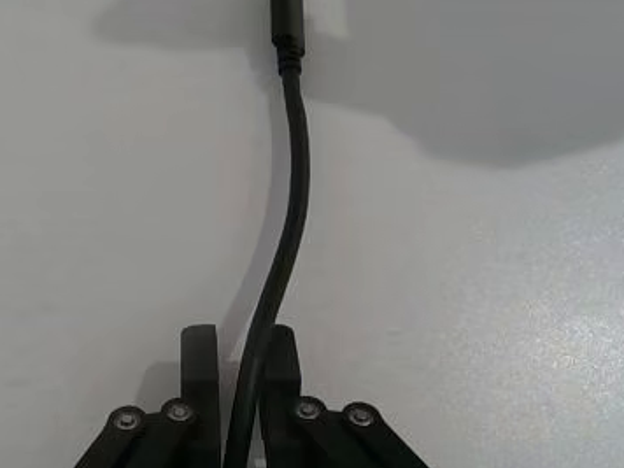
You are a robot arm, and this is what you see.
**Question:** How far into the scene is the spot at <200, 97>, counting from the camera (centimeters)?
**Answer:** about 21.3 centimetres

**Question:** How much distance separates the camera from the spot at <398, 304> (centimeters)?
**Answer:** about 19.4 centimetres

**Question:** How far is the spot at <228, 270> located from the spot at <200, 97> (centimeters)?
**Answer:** about 5.7 centimetres

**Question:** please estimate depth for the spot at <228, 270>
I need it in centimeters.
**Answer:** about 19.4 centimetres

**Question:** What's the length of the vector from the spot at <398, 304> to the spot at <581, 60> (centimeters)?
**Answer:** about 9.7 centimetres

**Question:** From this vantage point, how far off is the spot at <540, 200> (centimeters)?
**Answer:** about 20.8 centimetres

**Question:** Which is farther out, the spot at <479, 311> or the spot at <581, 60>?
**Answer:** the spot at <581, 60>

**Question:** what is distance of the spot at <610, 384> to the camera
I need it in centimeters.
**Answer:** about 18.8 centimetres

